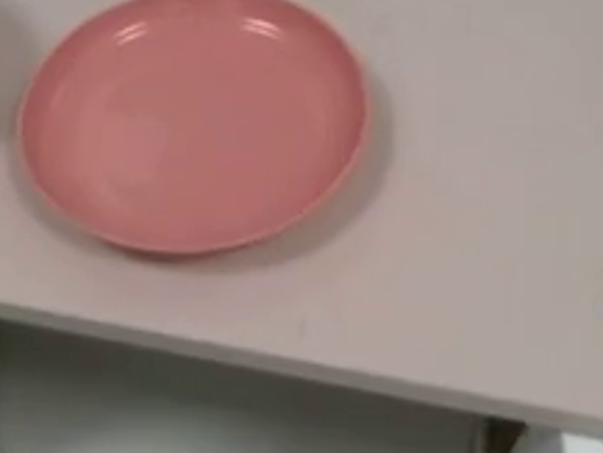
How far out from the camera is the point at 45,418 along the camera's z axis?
744 millimetres

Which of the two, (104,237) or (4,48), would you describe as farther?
(4,48)

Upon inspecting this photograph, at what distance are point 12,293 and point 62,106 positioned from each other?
11.0cm

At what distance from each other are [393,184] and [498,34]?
11.5cm

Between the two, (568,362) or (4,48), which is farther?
(4,48)

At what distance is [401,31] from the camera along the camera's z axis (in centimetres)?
49.3

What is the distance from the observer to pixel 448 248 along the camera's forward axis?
0.41 metres

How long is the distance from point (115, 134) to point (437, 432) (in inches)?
15.86

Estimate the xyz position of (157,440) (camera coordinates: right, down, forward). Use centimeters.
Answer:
(-12.1, 17.8, 73.4)

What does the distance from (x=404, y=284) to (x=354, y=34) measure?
0.16 m

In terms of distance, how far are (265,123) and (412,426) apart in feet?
1.20

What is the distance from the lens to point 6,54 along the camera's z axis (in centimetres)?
49.0

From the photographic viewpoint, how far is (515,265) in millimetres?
407

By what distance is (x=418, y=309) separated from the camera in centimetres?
39.4

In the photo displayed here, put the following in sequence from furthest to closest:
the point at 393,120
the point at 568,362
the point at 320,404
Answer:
the point at 320,404, the point at 393,120, the point at 568,362

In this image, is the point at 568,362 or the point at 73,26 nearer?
the point at 568,362

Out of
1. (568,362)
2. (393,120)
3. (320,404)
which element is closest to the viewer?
(568,362)

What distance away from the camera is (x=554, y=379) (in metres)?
0.37

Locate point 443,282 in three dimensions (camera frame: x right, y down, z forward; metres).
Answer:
(0.060, 0.025, 0.402)

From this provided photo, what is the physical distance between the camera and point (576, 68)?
0.47 meters

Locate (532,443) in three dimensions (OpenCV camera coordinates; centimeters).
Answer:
(10.7, 10.3, 43.4)

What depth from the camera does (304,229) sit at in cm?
42.0

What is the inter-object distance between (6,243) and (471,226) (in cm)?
21.5
